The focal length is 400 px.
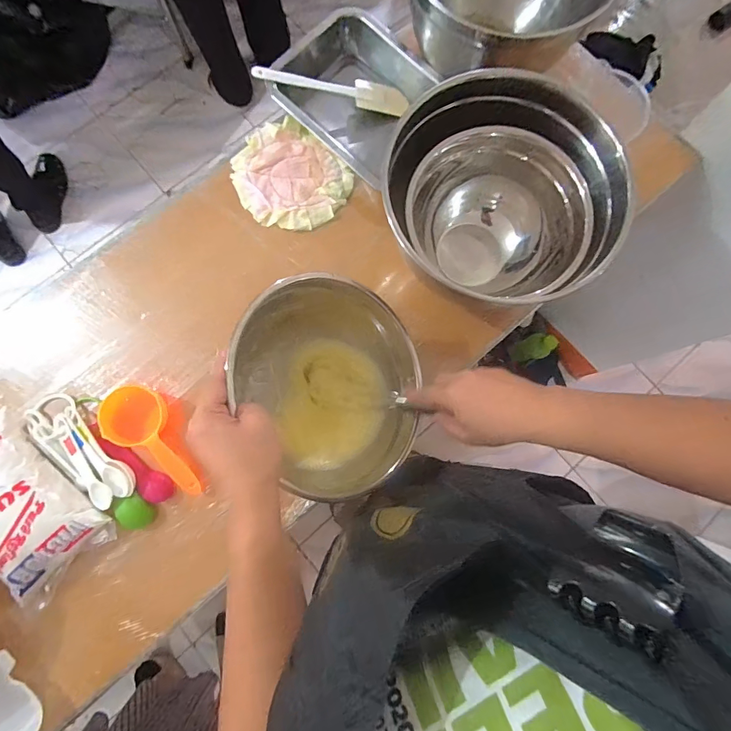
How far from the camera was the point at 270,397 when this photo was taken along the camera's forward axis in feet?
1.642

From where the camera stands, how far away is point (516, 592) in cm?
20.3

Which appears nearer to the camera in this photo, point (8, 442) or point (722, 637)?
point (722, 637)

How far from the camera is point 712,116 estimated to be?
0.579 meters

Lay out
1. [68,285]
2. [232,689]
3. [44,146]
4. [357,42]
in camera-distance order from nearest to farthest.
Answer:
[232,689]
[68,285]
[357,42]
[44,146]

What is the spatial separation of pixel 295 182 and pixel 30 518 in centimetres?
54.0

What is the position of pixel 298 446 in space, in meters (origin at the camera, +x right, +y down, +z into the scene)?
(-0.081, 0.098, 0.484)

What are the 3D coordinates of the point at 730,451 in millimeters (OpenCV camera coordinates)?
(254, 60, 284)

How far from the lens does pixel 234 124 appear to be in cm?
136.5

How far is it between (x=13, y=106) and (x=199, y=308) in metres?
1.453

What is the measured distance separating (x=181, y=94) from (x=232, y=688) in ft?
5.586

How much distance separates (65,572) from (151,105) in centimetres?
152.6

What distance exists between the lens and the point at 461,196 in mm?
494

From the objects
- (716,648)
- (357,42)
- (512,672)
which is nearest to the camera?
(716,648)

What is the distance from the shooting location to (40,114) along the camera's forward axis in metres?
1.388

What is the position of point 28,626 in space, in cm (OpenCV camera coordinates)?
(-40.9, 31.7, 47.9)

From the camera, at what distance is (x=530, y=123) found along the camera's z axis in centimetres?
48.7

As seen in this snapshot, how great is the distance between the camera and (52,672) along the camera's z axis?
47.8 cm

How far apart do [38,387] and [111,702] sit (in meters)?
0.750

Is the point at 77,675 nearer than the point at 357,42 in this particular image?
Yes

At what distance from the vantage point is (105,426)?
1.610ft

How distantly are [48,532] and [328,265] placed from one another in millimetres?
483

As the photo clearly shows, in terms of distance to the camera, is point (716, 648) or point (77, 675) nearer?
point (716, 648)
